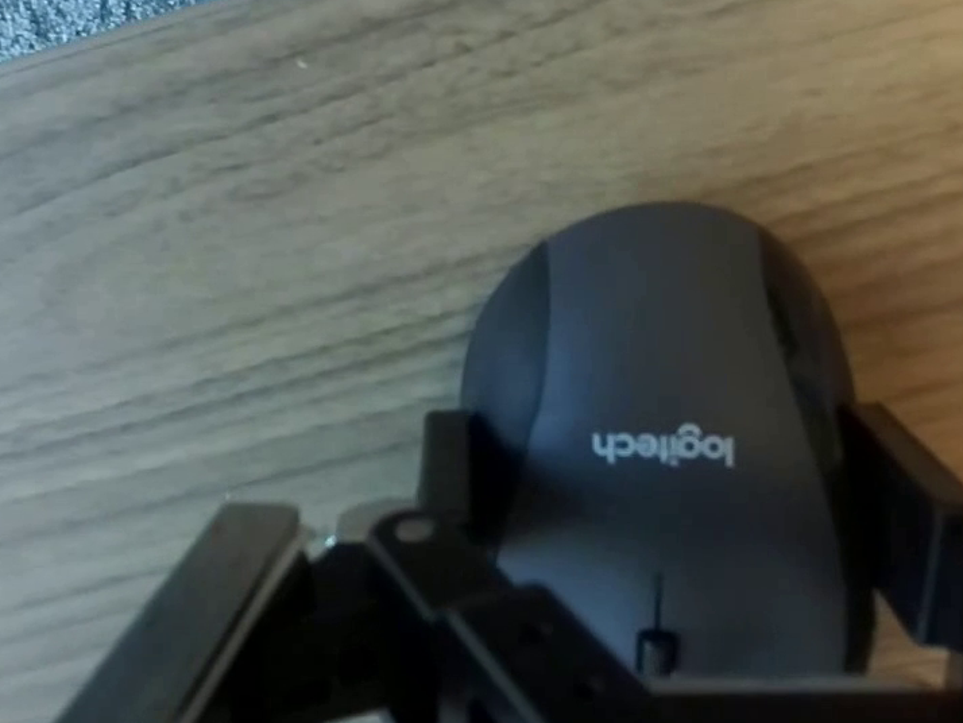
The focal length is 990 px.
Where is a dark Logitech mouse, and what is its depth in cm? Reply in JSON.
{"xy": [657, 381], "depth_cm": 14.0}
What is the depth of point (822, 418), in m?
0.141
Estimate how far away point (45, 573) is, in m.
0.207
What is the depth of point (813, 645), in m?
0.134
